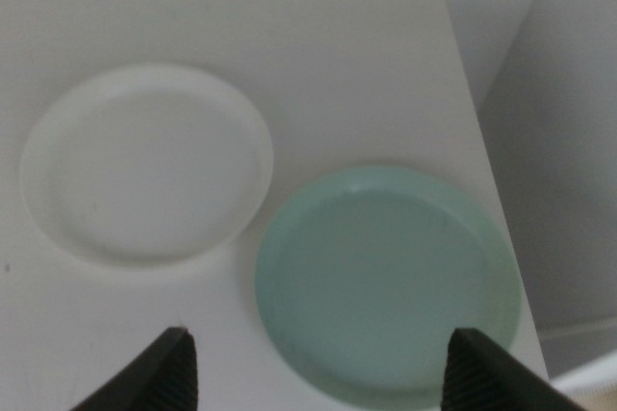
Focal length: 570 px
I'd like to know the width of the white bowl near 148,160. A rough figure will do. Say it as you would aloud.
twenty centimetres
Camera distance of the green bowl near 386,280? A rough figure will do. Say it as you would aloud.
forty-two centimetres
